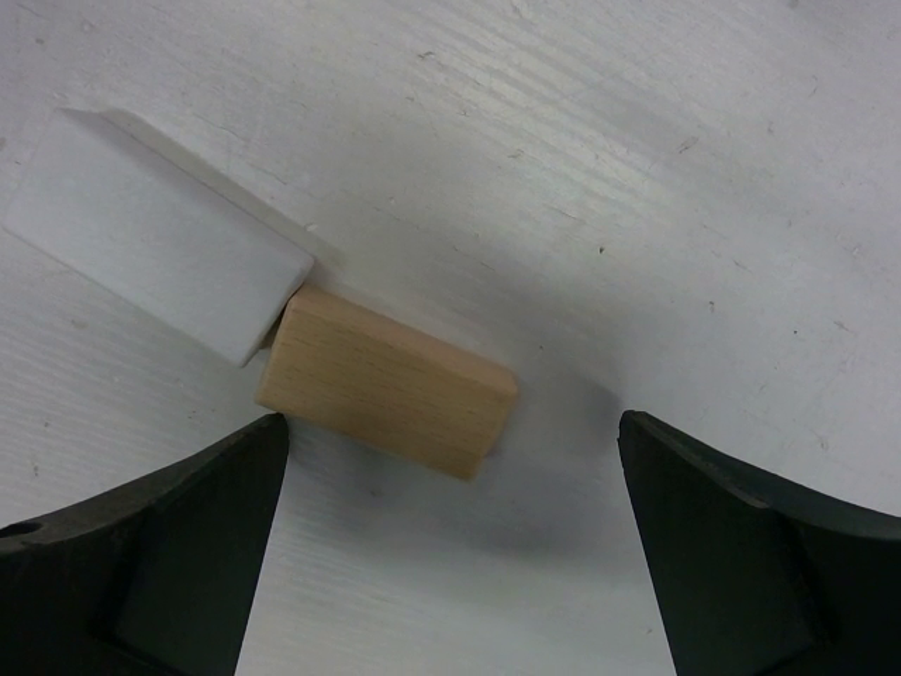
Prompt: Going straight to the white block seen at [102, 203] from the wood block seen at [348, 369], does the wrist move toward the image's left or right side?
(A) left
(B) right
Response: A

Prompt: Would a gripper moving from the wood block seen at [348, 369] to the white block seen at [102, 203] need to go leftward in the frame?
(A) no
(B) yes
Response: B

